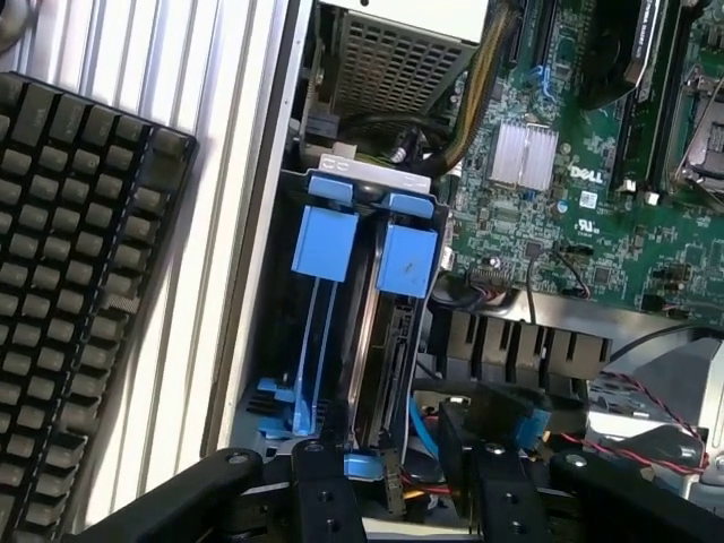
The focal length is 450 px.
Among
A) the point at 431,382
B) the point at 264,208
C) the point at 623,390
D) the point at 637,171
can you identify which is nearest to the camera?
the point at 264,208

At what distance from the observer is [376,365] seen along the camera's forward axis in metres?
0.185

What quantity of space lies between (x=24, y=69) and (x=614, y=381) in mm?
494

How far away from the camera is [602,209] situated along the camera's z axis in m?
0.334

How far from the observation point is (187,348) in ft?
1.048

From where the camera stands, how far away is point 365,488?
182mm

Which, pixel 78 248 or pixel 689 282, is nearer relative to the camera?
pixel 78 248

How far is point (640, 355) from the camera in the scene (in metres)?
0.344

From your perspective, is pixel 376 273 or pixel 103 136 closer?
pixel 376 273

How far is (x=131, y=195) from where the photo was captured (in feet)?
0.934

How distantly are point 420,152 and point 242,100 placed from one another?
13.4cm

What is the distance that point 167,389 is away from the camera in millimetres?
320

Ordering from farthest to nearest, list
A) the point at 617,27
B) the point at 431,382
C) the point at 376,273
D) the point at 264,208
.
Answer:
the point at 617,27, the point at 431,382, the point at 376,273, the point at 264,208

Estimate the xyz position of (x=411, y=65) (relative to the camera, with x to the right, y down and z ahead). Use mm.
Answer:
(22, -93, 194)

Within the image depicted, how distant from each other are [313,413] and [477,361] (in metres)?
0.098

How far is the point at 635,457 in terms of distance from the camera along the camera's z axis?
193mm

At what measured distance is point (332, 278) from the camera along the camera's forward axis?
0.174 meters

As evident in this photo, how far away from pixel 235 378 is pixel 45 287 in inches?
7.91

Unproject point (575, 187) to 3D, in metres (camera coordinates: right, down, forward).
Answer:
(0.160, -0.067, 0.331)

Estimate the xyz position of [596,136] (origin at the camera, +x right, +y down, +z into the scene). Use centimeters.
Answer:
(17.7, -10.6, 33.2)

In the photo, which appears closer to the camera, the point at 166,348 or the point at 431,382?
the point at 431,382

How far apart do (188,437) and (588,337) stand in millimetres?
278

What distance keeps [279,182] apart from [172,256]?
17.6cm
